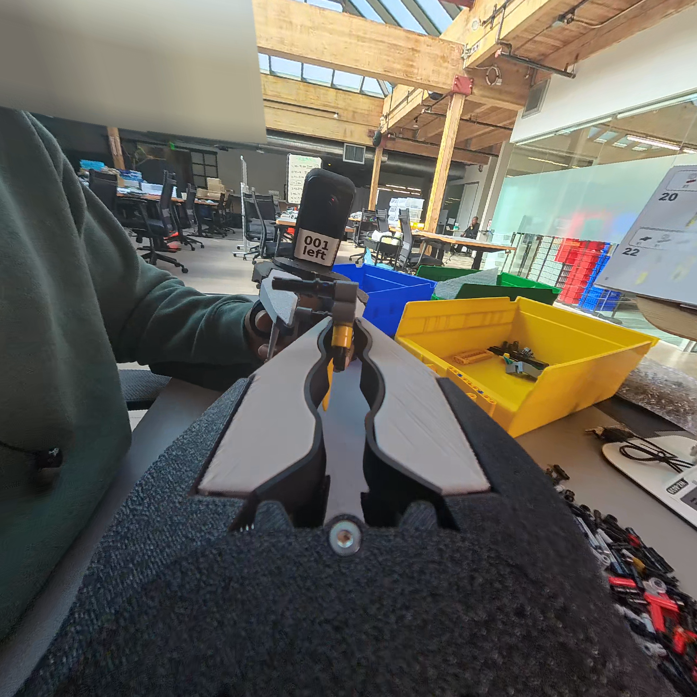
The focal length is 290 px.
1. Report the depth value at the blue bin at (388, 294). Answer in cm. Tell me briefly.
From the viewpoint of this photo, the blue bin at (388, 294) is 50.3 cm away.
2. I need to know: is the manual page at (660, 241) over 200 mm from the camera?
yes
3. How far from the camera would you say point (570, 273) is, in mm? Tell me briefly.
Point (570, 273) has a depth from the camera of 4457 mm.
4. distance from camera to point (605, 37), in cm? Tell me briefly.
From where the picture was taken, point (605, 37) is about 376.0 cm away.
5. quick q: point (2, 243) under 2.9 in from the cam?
no
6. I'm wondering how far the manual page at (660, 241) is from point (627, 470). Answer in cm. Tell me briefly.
Point (627, 470) and the manual page at (660, 241) are 23.3 cm apart.
